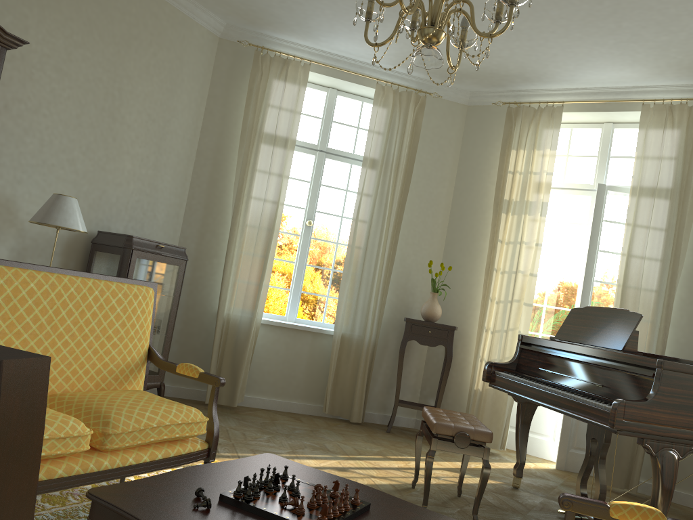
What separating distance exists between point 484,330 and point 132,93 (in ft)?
12.7

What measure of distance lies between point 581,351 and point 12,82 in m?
4.33

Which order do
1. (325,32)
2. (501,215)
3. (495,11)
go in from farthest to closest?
(501,215) > (325,32) > (495,11)

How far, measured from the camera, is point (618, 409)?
3164 mm

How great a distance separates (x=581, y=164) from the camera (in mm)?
6121

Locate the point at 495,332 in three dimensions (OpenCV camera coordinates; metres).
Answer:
(1.43, 0.70, 5.79)

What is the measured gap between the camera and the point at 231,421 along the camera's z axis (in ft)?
16.7

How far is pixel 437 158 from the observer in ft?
21.0

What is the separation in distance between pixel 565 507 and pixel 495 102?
5189mm

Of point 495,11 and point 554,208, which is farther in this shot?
point 554,208

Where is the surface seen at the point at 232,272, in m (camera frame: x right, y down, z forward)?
(-1.08, 0.12, 5.71)

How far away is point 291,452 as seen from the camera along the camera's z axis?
445 centimetres

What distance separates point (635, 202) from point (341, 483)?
14.0 feet

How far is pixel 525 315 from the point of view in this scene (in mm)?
5690

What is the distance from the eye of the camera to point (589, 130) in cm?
613

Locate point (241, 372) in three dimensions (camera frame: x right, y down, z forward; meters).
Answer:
(-0.97, 1.04, 5.55)

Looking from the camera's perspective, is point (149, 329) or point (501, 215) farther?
point (501, 215)

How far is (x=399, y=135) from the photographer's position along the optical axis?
6.13m

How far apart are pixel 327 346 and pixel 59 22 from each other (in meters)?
3.64

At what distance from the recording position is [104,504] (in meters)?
1.69

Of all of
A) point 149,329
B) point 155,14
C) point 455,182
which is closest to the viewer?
point 149,329

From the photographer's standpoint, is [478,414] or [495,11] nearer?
[495,11]

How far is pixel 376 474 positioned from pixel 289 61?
3865 millimetres
